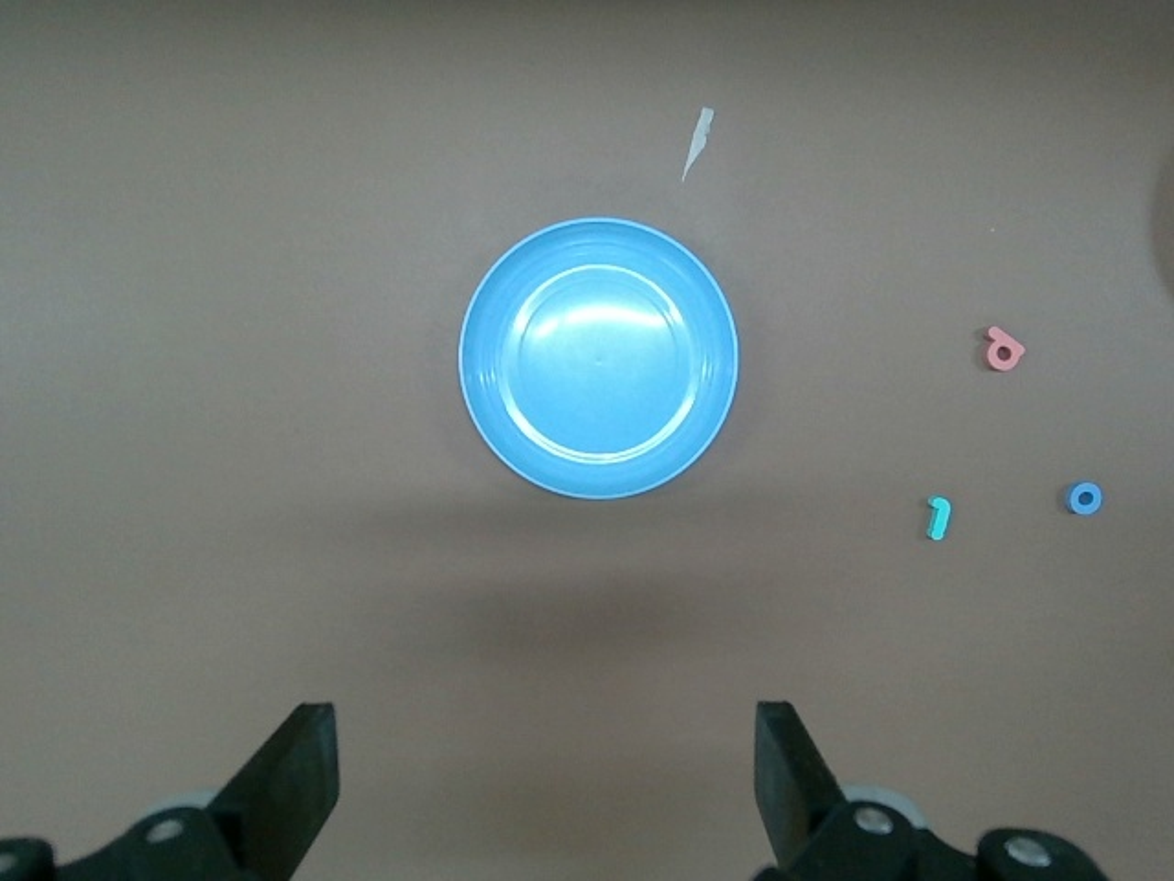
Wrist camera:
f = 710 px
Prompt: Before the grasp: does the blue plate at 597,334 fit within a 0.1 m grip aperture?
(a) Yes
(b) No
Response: b

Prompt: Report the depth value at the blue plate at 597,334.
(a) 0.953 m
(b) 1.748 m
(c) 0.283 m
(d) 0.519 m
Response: d

